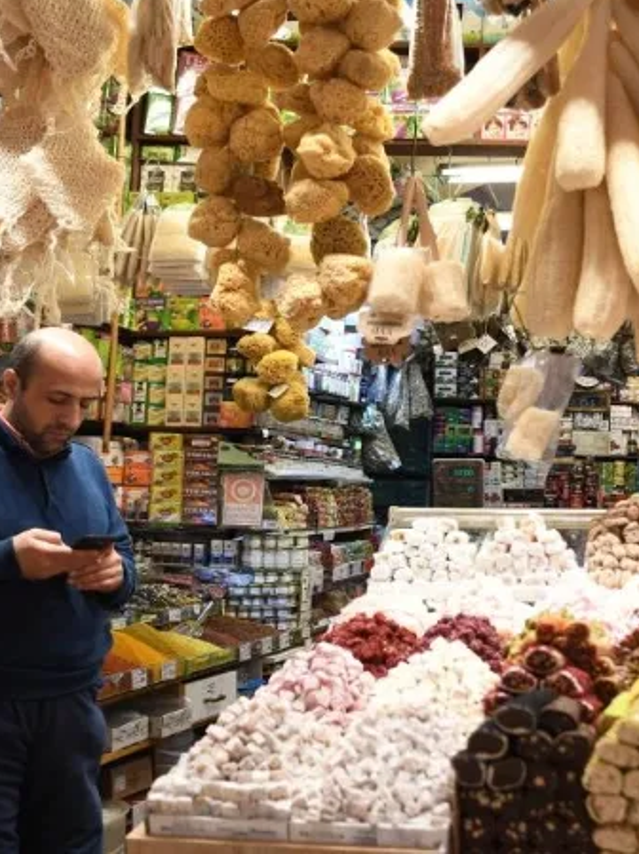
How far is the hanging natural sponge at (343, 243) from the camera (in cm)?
297.3
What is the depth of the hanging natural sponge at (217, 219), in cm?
298.2
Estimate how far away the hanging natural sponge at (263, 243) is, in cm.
305.3
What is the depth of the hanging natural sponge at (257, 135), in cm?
292.0
